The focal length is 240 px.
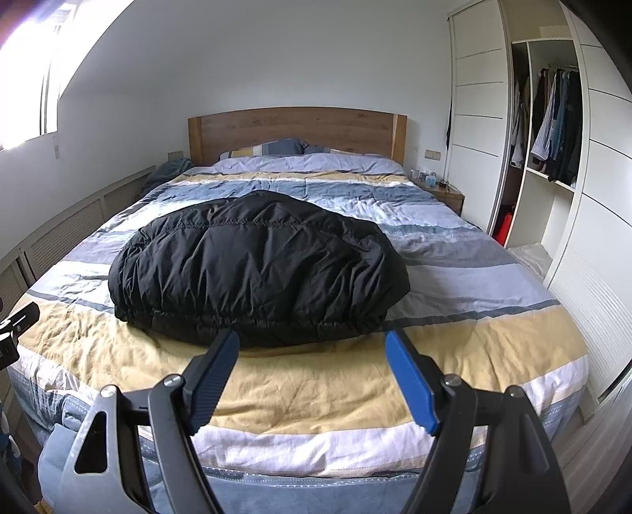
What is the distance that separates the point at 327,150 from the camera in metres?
1.732

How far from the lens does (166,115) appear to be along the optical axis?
1.563 metres

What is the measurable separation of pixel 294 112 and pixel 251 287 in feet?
5.948

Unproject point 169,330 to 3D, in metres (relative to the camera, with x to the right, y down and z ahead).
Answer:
(-0.232, 0.104, 0.337)

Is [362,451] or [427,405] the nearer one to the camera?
[427,405]

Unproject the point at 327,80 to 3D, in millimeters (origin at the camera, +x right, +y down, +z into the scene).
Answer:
(120, -1482, 1524)

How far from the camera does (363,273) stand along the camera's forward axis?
1.108 ft

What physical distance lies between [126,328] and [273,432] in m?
0.345

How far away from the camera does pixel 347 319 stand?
0.329 metres

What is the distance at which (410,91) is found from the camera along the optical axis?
154.3 centimetres

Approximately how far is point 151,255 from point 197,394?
0.374 m

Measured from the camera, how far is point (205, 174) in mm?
1504

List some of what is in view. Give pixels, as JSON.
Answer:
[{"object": "open wardrobe", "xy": [553, 131]}]

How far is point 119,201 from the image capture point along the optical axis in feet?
4.675

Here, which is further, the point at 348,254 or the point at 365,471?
the point at 348,254

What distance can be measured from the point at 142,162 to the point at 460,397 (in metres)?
2.386

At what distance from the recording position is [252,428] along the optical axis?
251mm

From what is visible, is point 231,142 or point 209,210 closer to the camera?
point 209,210
